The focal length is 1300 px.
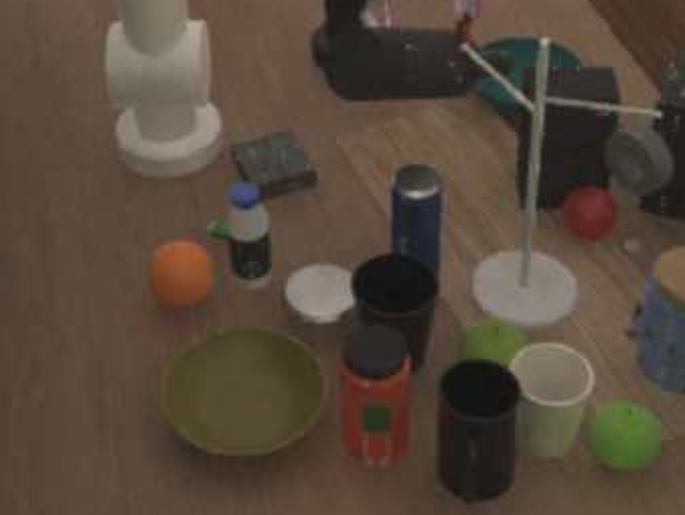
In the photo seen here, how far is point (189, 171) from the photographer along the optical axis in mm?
1581

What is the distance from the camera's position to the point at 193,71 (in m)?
1.49

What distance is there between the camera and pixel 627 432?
1226 mm

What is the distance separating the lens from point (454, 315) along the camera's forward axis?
4.618 ft

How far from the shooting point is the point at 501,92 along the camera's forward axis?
168.0 centimetres

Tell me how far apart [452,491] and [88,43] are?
88.4cm

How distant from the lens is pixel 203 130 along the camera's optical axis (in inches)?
62.69

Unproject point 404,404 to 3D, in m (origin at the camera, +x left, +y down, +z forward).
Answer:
(-0.055, 0.133, 1.223)

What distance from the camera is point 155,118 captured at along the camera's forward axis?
61.12 inches

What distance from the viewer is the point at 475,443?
1.17 meters

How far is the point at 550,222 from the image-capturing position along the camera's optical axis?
150.9 cm

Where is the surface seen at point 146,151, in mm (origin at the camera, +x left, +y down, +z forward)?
(237, -129, 1566)

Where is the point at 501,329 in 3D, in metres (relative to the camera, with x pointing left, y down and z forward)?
(-0.153, 0.068, 1.301)
